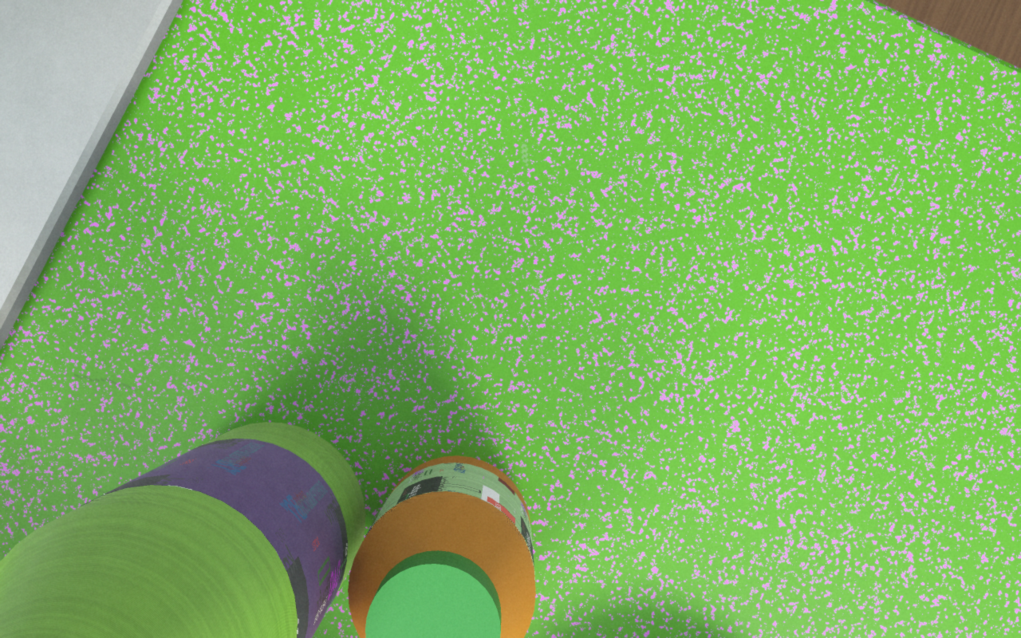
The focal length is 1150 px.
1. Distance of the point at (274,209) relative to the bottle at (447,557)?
Approximately 14 cm
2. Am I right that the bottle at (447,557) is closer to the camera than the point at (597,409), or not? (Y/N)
Y
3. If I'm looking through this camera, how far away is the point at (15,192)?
Approximately 35 cm
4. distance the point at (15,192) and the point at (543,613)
Approximately 21 cm
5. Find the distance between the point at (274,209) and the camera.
Approximately 36 cm
